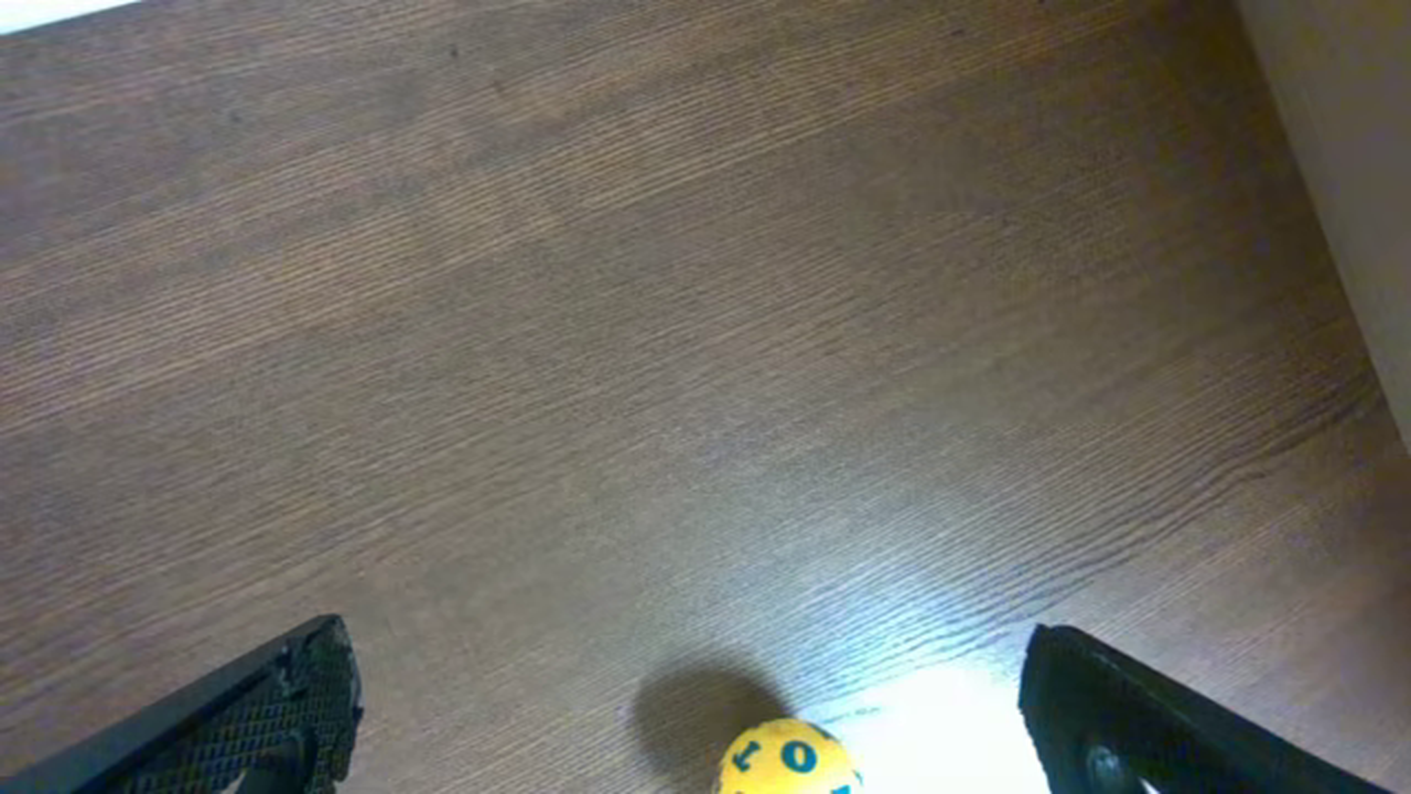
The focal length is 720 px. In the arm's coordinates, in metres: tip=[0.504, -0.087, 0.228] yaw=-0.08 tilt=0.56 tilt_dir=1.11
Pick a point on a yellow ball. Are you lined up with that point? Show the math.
Yellow ball: pixel (785, 759)
Spot straight below the gripper: (581, 514)
Offset right in the picture ≈ 0.084 m
Offset up in the picture ≈ -0.100 m
Picture right, in the arm's axes = (cos(yaw), sin(yaw)) = (cos(-0.08), sin(-0.08)) = (0.997, -0.080)
Picture up, in the arm's axes = (-sin(yaw), cos(yaw)) = (0.080, 0.997)
Move = offset right × picture right + offset up × picture up = 0.084 × (0.997, -0.080) + (-0.100) × (0.080, 0.997) = (0.076, -0.106) m
New position = tip + move = (0.504, -0.087) + (0.076, -0.106) = (0.580, -0.193) m
Length of the move = √(0.076² + (-0.106)²) = 0.130 m
Lined up (within 0.02 m)? 0.130 ≥ 0.02, so no
